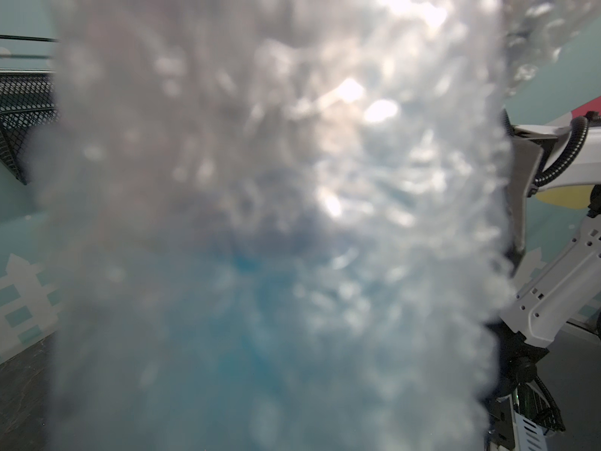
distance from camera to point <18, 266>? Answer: Approximately 44.7 cm.
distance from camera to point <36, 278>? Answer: Approximately 47.4 cm.
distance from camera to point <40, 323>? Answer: Approximately 50.2 cm.
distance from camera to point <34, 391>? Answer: Approximately 40.5 cm.
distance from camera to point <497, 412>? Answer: Approximately 45.3 cm.
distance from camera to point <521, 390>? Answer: Approximately 49.2 cm.
